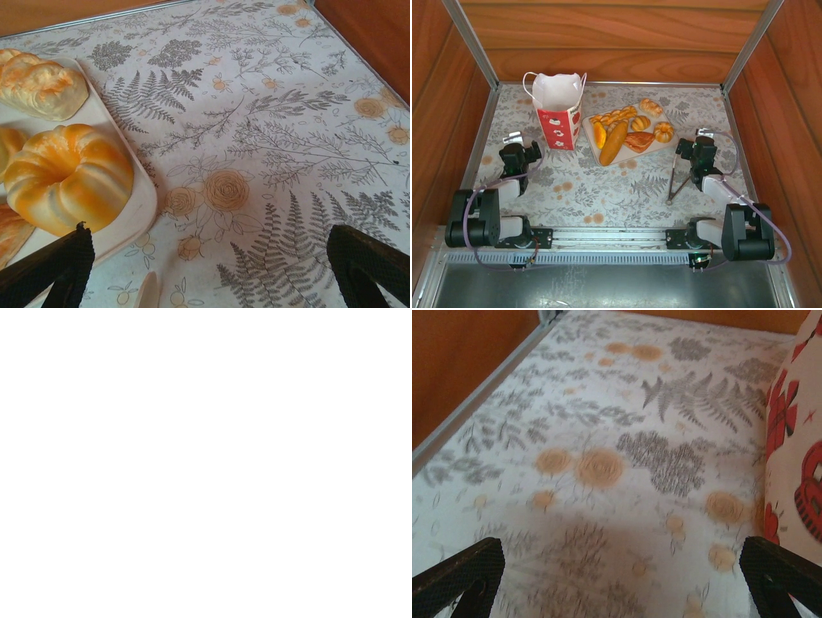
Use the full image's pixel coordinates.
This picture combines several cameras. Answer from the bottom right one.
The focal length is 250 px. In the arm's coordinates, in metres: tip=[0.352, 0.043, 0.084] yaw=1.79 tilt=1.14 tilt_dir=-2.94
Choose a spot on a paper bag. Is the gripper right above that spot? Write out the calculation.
Paper bag: pixel (793, 454)
Going straight down, the gripper lands at: (618, 593)
Gap right in the image ≈ 0.106 m
Gap up in the image ≈ 0.065 m
Image right, in the arm's axes = (cos(yaw), sin(yaw)) = (cos(1.79), sin(1.79)) = (-0.217, 0.976)
Image up, in the arm's axes = (-sin(yaw), cos(yaw)) = (-0.976, -0.217)
Move = gap right * image right + gap up * image up = 0.106 * (-0.217, 0.976) + 0.065 * (-0.976, -0.217) = (-0.086, 0.089) m
New position = tip + move = (0.352, 0.043) + (-0.086, 0.089) = (0.266, 0.132) m
Distance to move = sqrt((-0.086)^2 + 0.089^2) = 0.124 m
Lined up (within 0.02 m)? 0.124 >= 0.02, so no
